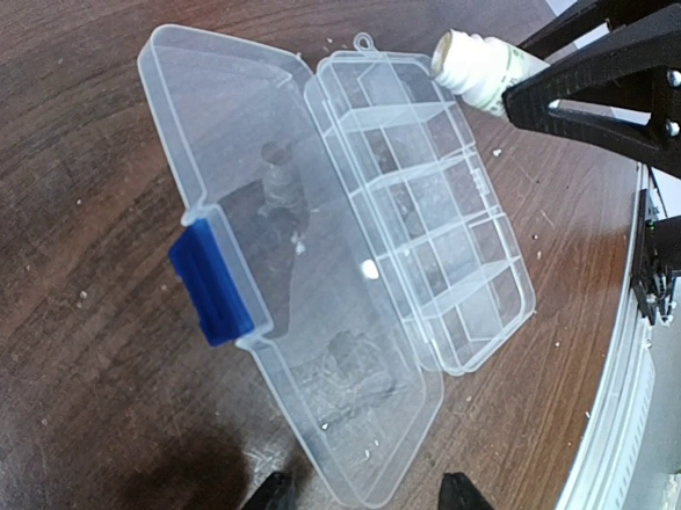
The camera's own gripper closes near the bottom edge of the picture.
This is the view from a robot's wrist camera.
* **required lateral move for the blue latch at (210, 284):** left
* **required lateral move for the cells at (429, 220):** right
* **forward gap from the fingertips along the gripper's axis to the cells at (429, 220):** 8.9 cm
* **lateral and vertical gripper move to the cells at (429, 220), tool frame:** right: 2.5 cm, then up: 4.9 cm
